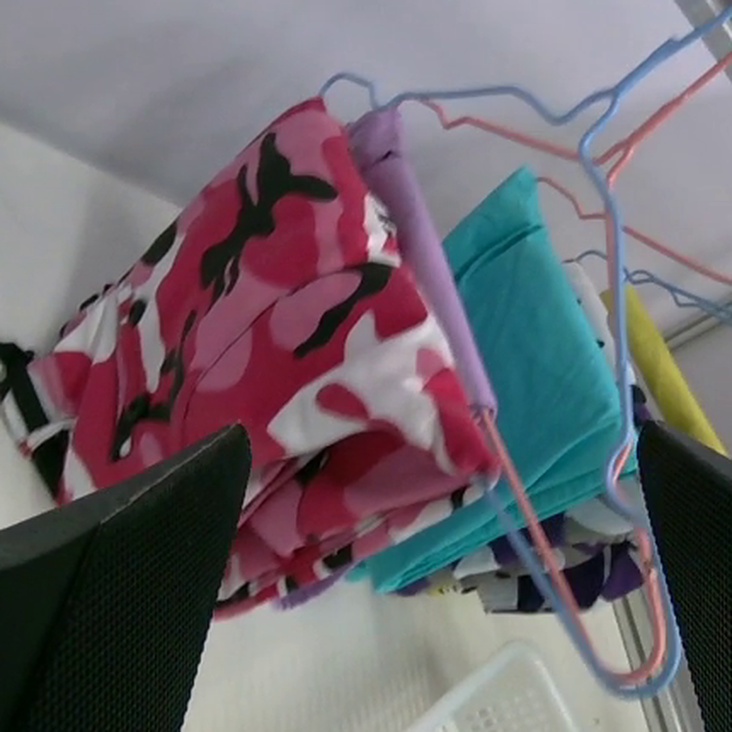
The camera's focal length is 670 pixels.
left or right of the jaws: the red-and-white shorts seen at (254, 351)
left
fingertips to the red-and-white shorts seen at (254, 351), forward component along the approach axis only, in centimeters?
Roughly 14.4 cm ahead of the tips.
